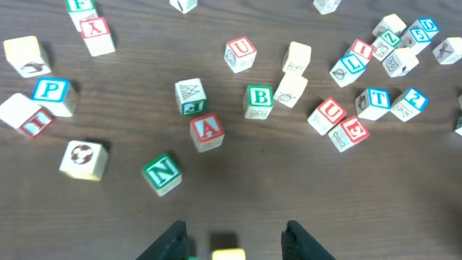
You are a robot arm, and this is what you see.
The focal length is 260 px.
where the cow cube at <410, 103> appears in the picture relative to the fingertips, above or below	Above
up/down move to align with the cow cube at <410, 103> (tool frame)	Down: 0.03m
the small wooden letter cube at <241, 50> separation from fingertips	0.29m
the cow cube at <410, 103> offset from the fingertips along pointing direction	0.27m
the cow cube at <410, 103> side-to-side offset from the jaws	Right: 0.24m
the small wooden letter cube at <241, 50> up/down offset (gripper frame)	Up: 0.03m
